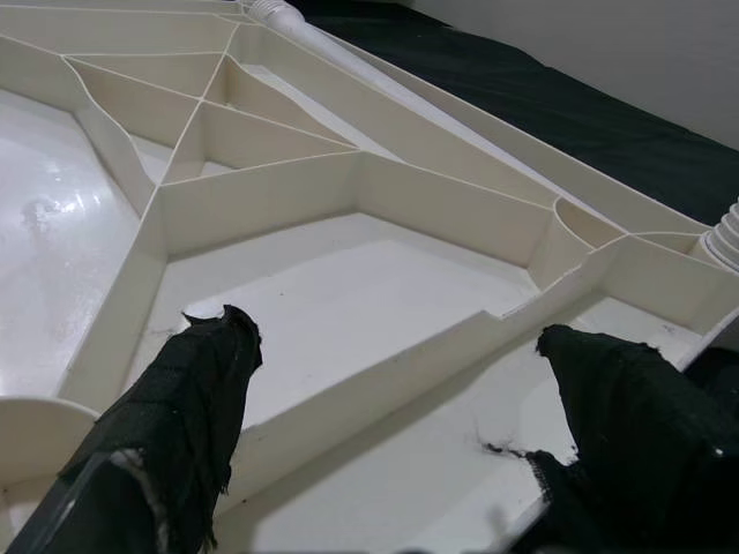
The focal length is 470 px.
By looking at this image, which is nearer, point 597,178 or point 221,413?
point 221,413

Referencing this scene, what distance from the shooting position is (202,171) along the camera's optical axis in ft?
0.857

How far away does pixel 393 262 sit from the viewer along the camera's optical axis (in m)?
0.227

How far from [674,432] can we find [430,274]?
0.161 m

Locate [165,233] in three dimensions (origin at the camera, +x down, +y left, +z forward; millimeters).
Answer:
(-19, 87, 198)

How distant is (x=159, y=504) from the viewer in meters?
0.062

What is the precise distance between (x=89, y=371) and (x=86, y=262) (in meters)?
0.074

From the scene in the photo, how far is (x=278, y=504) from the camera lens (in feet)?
0.428

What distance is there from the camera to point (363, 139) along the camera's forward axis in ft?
1.107

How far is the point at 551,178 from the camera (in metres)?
0.280

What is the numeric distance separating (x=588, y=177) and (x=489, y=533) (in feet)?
0.693

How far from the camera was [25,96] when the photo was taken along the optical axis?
28.8cm

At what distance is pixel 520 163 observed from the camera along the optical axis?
0.921 ft

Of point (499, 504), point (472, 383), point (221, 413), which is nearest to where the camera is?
point (221, 413)

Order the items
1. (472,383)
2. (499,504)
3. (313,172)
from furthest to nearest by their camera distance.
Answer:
(313,172), (472,383), (499,504)

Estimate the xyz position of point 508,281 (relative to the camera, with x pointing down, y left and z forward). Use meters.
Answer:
(0.001, -0.067, 0.233)

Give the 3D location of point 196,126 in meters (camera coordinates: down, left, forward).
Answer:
(-0.083, 0.095, 0.255)

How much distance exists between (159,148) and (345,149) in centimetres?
11.7

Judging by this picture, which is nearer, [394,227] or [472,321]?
[472,321]

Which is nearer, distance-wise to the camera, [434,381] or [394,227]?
[434,381]

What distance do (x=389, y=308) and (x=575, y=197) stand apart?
0.474 ft

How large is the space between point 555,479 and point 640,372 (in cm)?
2.4

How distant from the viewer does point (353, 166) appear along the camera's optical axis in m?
0.242
